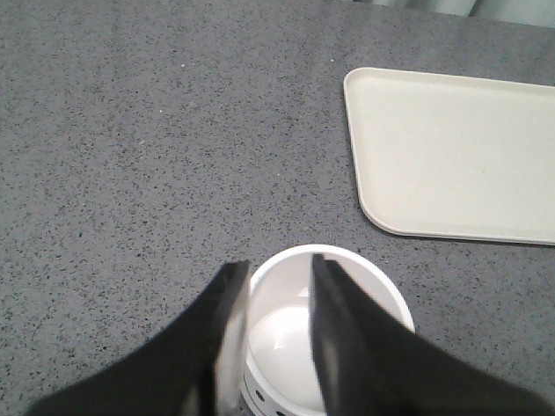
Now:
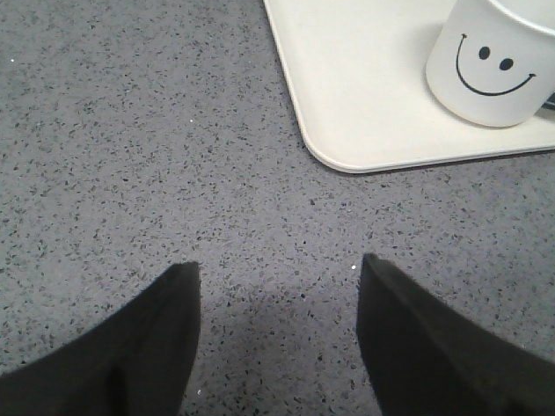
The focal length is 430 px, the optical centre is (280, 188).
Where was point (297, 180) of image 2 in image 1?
[350, 232]
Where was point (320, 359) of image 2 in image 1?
hidden
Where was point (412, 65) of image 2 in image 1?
[453, 160]
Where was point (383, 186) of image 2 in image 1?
[416, 248]
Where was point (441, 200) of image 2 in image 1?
[461, 268]
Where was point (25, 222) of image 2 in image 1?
[157, 225]
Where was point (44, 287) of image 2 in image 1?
[165, 271]
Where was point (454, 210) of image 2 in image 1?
[469, 278]
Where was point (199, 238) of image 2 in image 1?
hidden
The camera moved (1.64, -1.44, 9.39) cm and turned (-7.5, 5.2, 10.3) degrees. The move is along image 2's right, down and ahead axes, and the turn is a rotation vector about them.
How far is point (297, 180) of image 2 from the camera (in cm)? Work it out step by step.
Match in image 1: (350, 232)
Lens distortion: small
Corrected for the turn = (350, 232) rotated by (7.5, -5.2, -10.3) degrees = (312, 166)
Disparity in x = 312 - 297 = 15 px
Pixels from centre = 312 - 280 = 32 px
Depth = (focal length * move right - pixels from centre * move ahead) / disparity = (430 * 1.64 - 32 * 9.39) / 15 = (705.2 - 300.48) / 15 = 404.72 / 15 = 27.0 cm
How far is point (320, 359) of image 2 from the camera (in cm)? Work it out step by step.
Match in image 1: hidden, so can't triangulate
Depth ≈ 22.2 cm
